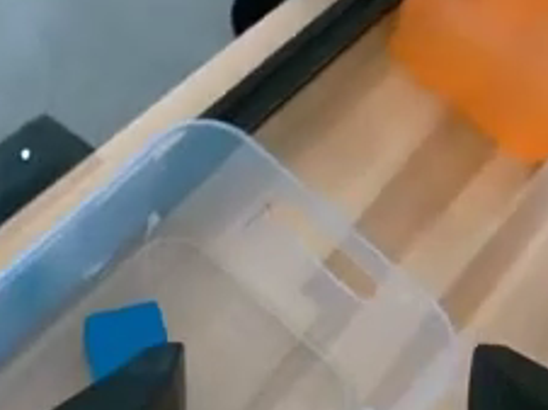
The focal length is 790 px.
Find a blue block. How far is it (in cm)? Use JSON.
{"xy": [122, 333], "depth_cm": 30.1}
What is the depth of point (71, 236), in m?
0.285
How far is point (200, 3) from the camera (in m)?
1.535
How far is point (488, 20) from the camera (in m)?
0.459
